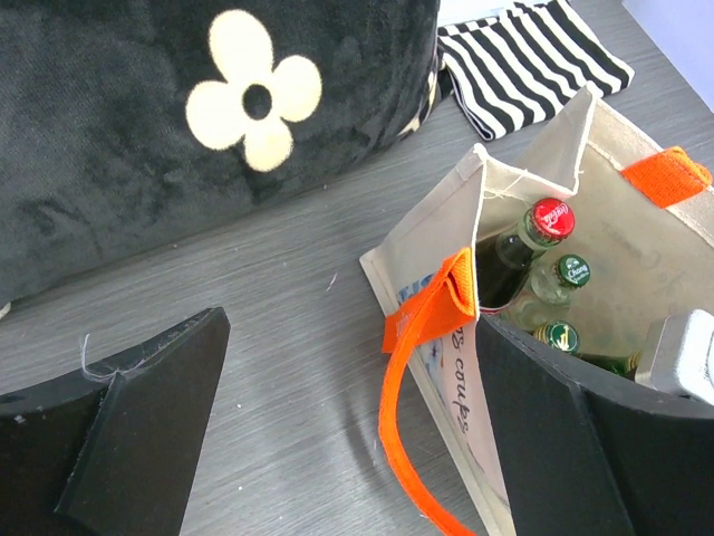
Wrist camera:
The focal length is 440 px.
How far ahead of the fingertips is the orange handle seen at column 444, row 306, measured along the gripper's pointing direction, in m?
About 0.071 m.
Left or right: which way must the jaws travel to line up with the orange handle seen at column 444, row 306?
Right.
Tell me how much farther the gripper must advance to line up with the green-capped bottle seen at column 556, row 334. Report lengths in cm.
About 7.2 cm.
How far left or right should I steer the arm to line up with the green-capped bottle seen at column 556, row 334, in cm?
Right by 13.6 cm.
